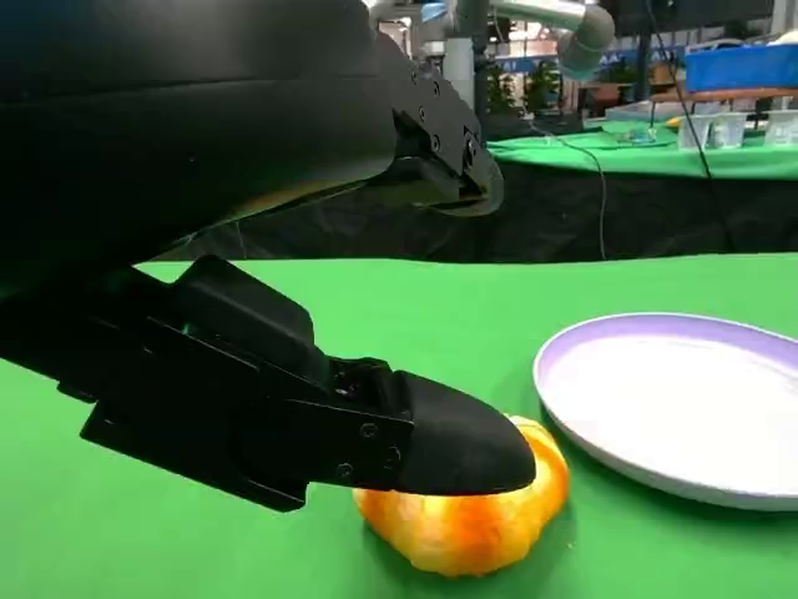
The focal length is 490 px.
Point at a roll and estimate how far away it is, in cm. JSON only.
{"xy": [466, 518], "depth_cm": 20.5}
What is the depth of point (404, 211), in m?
1.002
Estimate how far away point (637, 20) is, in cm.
211.9
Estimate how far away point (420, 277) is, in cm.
60.9
